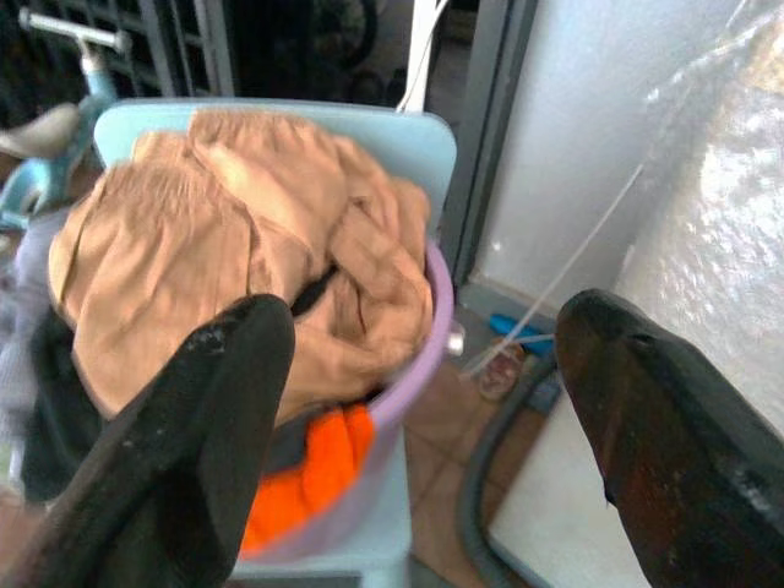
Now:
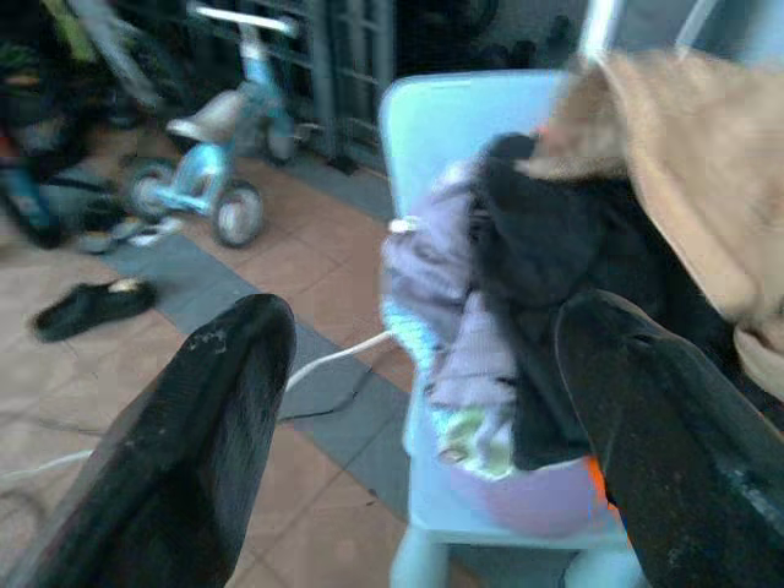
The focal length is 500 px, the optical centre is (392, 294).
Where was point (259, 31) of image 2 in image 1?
[98, 46]
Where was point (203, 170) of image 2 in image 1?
[33, 187]
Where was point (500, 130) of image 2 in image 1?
hidden
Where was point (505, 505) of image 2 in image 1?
hidden
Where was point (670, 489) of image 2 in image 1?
on the gripper
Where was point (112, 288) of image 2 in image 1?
out of view
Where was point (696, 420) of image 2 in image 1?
on the gripper
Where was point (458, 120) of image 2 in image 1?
hidden
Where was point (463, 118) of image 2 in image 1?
hidden
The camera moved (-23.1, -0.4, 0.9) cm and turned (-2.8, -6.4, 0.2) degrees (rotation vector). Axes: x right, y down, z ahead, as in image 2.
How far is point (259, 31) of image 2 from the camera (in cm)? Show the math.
Match in image 1: (98, 46)
Lens distortion: small
With the camera's turn undone = (98, 46) rotated by (2.8, 6.4, -0.2) degrees = (162, 31)
Shift in x = 162 - 259 = -97 px
Pixels from centre = 162 - 392 = -230 px
Depth = (focal length * move right - pixels from centre * move ahead) / shift = (500 * (-23.1) - (-230) * 0.9) / (-97) = (-11550 - (-207)) / (-97) = -11343 / (-97) = 116.9 cm
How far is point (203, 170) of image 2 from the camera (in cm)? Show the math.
Match in image 1: (33, 187)
Lens distortion: small
With the camera's turn undone = (33, 187) rotated by (2.8, 6.4, -0.2) degrees = (108, 171)
Shift in x = 108 - 203 = -95 px
Pixels from centre = 108 - 392 = -284 px
Depth = (focal length * move right - pixels from centre * move ahead) / shift = (500 * (-23.1) - (-284) * 0.9) / (-95) = (-11550 - (-255.6)) / (-95) = -11294.4 / (-95) = 118.9 cm
